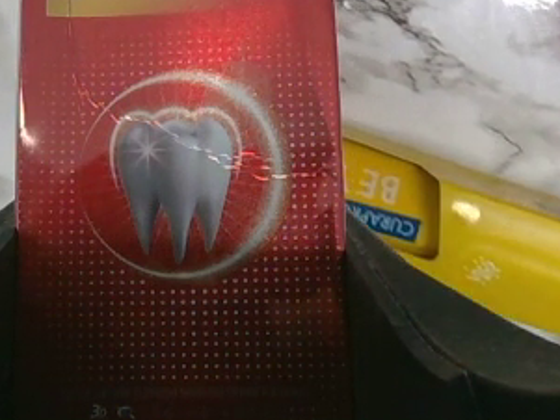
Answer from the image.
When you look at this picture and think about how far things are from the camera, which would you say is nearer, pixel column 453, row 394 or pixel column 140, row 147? pixel column 453, row 394
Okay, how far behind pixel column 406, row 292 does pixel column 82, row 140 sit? 2 cm
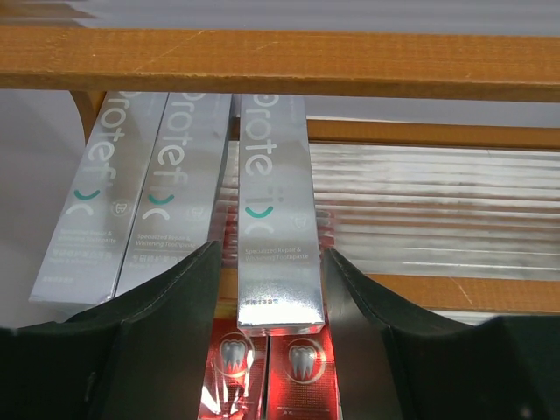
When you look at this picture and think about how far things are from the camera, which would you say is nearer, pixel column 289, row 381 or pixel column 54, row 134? pixel column 289, row 381
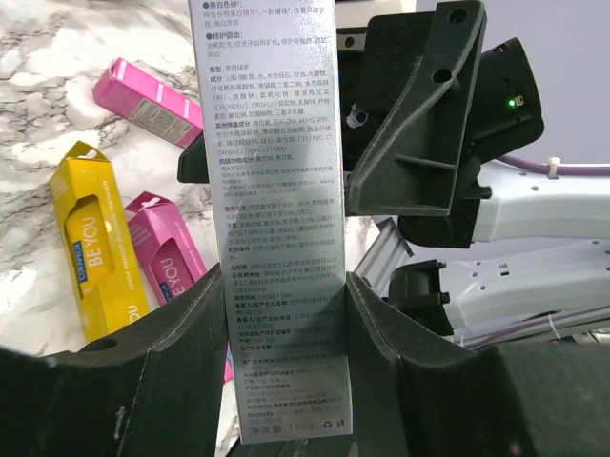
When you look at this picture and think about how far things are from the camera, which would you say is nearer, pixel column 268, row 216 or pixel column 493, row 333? pixel column 268, row 216
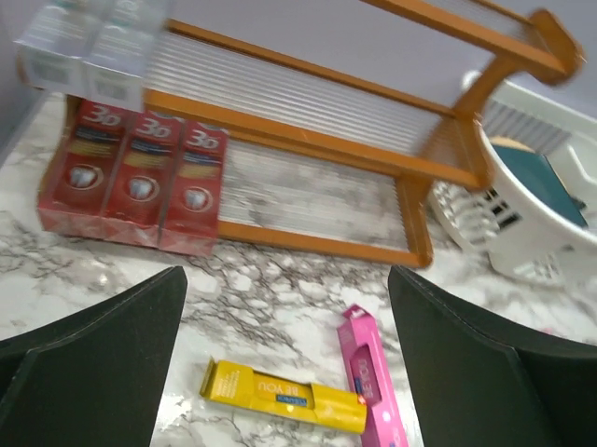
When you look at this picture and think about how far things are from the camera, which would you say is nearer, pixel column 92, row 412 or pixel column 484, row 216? pixel column 92, row 412
